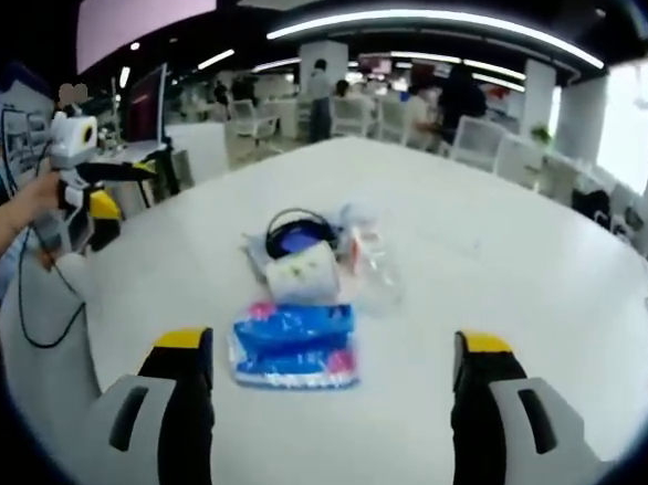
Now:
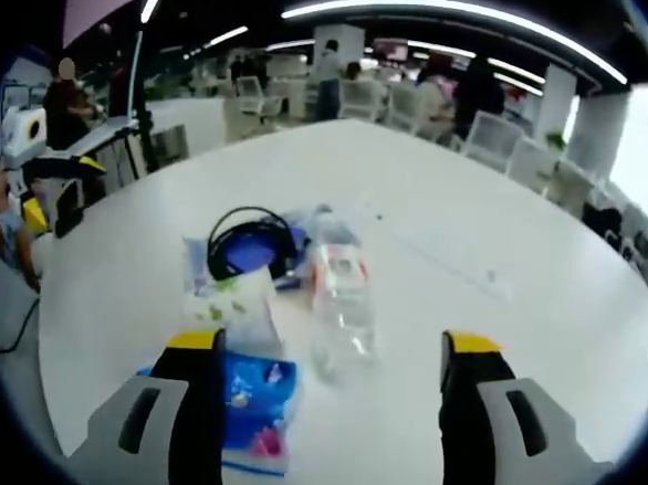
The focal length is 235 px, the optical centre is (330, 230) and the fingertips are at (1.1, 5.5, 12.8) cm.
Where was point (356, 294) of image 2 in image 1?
[385, 255]
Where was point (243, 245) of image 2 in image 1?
[293, 238]
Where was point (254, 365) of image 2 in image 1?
[320, 311]
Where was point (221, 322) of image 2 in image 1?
[302, 276]
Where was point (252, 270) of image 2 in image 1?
[315, 245]
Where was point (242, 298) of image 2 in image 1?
[315, 260]
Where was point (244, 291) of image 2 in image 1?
[316, 255]
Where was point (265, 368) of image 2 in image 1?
[329, 312]
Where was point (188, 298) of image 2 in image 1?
[269, 267]
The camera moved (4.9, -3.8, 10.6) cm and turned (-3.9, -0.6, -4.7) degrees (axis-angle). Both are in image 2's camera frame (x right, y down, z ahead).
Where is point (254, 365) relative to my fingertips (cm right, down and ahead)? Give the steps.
In image 1: (320, 311)
Lens distortion: too large to triangulate
Depth by eye ≈ 16.9 cm
Right of the camera ≈ -6.4 cm
Down from the camera ≈ 11.5 cm
From the fingertips = (right, down, depth) - fingertips = (-6.4, 11.5, 16.9) - (1.1, 5.5, 12.8) = (-7.5, 6.0, 4.1) cm
Would closing now pinch that exact spot? no
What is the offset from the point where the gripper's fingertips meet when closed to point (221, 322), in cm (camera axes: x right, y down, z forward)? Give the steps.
In image 1: (302, 276)
Lens distortion: too large to triangulate
Depth by eye ≈ 15.1 cm
Right of the camera ≈ -8.0 cm
Down from the camera ≈ 6.8 cm
From the fingertips = (right, down, depth) - fingertips = (-8.0, 6.8, 15.1) - (1.1, 5.5, 12.8) = (-9.1, 1.3, 2.3) cm
Would closing now pinch that exact spot? no
